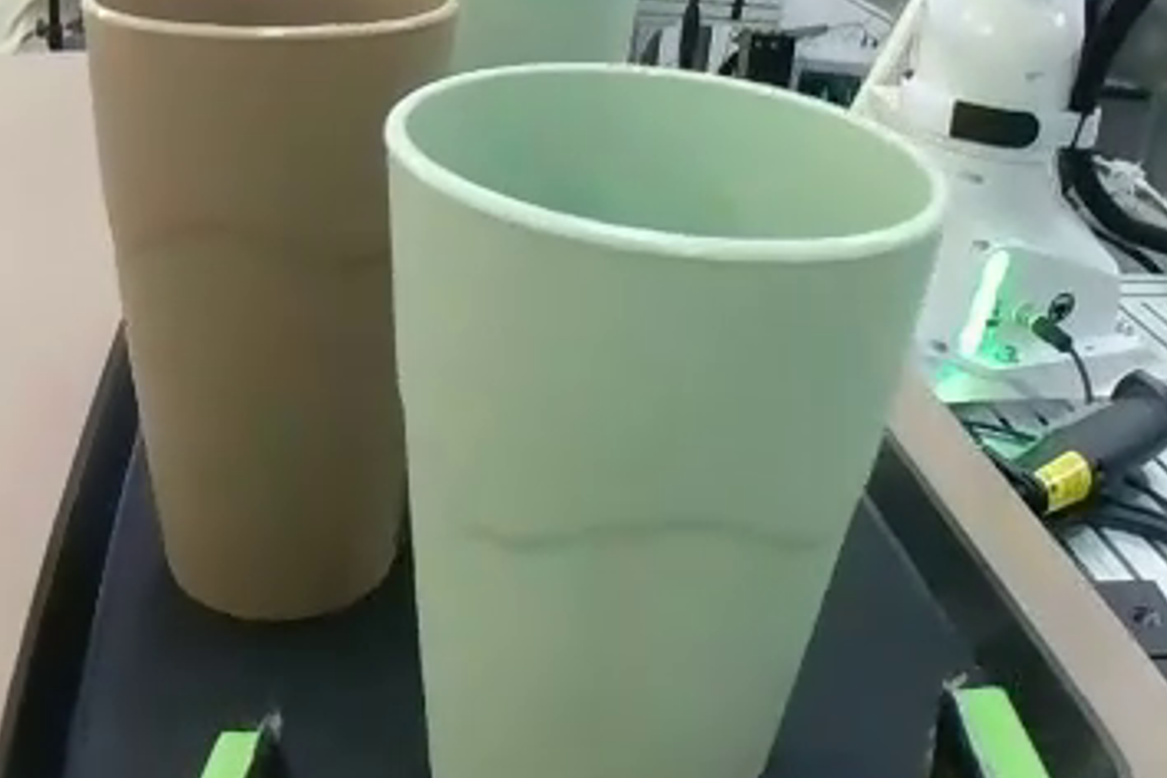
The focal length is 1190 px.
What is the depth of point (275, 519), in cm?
27.3
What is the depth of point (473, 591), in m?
0.183
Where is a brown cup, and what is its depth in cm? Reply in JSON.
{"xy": [245, 80], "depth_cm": 21.9}
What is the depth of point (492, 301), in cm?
15.5
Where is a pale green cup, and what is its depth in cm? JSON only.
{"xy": [664, 268], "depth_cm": 14.5}
